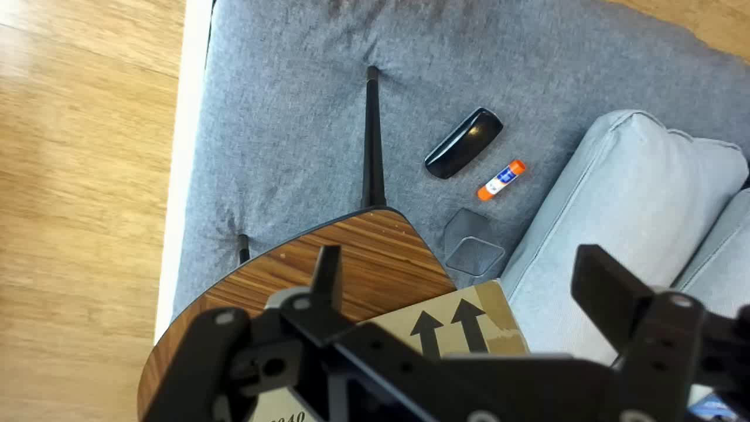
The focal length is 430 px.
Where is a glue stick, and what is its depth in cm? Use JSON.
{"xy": [488, 191], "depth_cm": 86.0}
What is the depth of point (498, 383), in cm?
8.9
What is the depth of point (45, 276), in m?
1.44
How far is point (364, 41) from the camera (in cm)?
73.2
